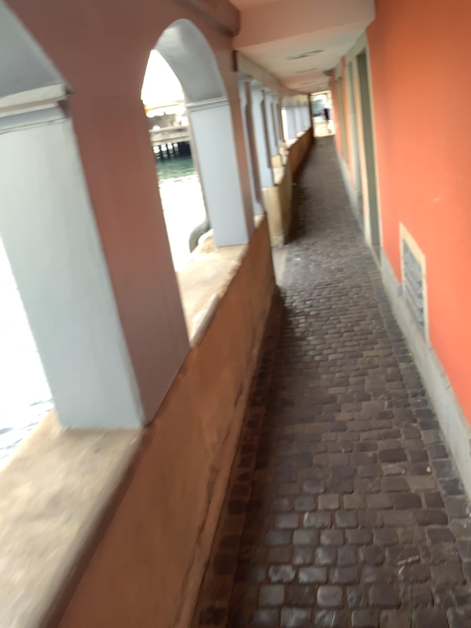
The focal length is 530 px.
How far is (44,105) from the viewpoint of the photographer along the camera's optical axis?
1.29 meters

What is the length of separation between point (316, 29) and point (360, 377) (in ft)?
7.60

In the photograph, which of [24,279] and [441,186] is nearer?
[24,279]

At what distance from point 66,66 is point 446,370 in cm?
194

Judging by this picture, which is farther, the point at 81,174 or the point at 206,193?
the point at 206,193

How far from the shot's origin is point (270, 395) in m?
3.13

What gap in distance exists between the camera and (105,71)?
1.48 meters

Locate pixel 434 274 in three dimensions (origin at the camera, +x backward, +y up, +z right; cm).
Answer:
(-250, 15, 95)

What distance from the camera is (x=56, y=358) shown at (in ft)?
5.16

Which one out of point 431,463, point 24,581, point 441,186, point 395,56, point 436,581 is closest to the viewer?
point 24,581

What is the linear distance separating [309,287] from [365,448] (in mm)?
2550

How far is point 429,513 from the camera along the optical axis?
202cm

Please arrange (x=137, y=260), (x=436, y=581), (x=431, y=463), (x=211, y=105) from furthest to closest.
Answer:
(x=211, y=105) > (x=431, y=463) > (x=436, y=581) > (x=137, y=260)

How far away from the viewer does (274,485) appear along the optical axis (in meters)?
2.33

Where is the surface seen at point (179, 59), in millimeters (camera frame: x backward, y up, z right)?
(-2865, 1349, -300)

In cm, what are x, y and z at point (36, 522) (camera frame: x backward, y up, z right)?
(-123, -50, -46)

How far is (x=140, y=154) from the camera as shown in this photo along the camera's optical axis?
5.35ft

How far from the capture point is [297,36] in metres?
3.59

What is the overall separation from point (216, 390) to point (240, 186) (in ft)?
5.72

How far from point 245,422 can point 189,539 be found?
107 cm

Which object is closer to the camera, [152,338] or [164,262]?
[152,338]

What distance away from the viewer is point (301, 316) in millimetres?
4242

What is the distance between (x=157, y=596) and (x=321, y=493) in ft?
3.08
